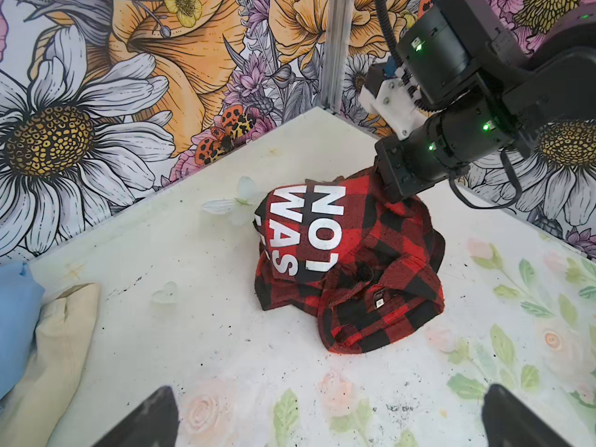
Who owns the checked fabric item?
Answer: The owner of the checked fabric item cannot be determined from this photo.
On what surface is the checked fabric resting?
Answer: The checked fabric is resting on a pale, flat surface decorated with a floral pattern.
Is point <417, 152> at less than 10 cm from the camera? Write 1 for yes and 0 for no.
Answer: 0
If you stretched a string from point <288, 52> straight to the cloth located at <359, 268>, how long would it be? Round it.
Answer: 48 cm
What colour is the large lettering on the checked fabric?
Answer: The large lettering is white.
